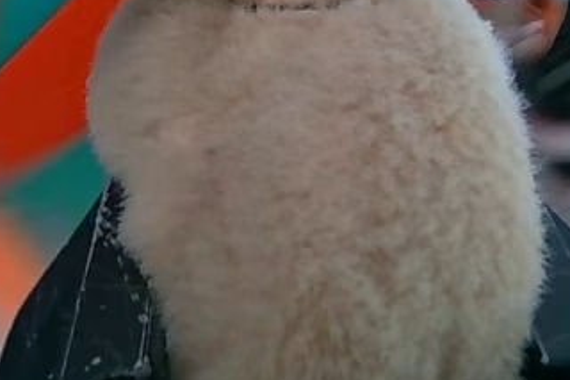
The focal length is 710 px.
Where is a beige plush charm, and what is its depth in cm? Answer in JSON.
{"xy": [317, 211], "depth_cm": 5.9}
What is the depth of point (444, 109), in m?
0.061
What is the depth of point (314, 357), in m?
0.056
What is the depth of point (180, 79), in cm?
6.8
